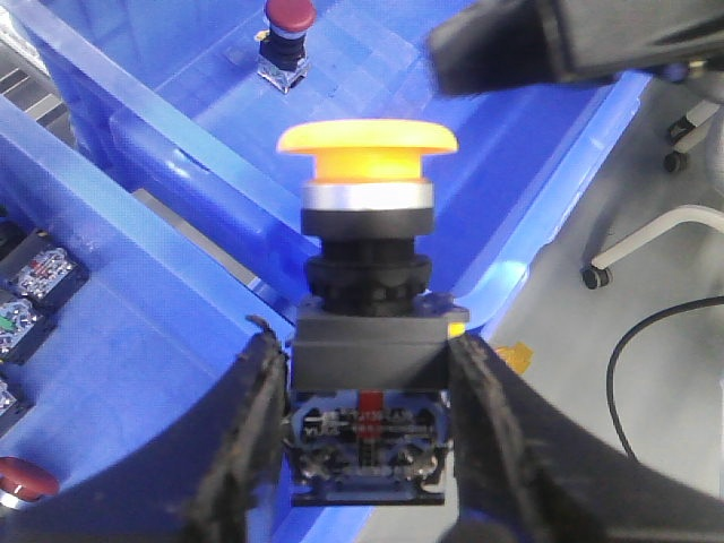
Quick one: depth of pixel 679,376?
Depth: 123.5 centimeters.
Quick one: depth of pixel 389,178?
Depth: 11.7 centimeters.
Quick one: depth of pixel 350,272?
Depth: 12.1 centimeters.
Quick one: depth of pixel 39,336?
Depth: 35.8 centimeters.
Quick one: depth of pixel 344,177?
Depth: 11.8 centimeters.
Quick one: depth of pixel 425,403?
Depth: 12.5 centimeters.
